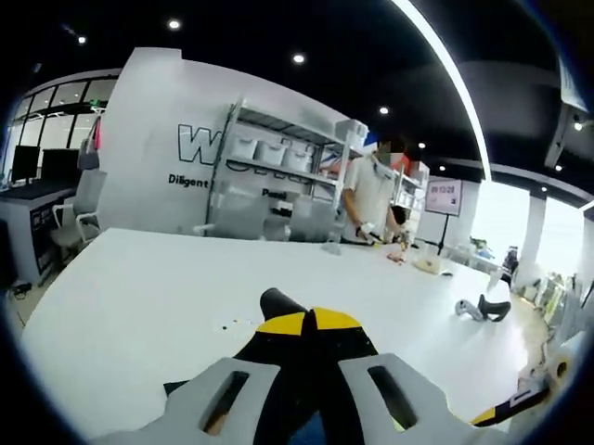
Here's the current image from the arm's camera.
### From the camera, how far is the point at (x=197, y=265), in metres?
I'd say 0.547 metres.

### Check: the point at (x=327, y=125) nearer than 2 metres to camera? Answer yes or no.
no

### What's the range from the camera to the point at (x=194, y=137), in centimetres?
About 200.3 centimetres.

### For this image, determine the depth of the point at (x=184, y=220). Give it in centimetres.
Close to 216.1 centimetres.

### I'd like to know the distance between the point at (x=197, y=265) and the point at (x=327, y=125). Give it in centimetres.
It's about 313.2 centimetres.

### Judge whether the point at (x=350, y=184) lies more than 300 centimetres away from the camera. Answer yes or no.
no

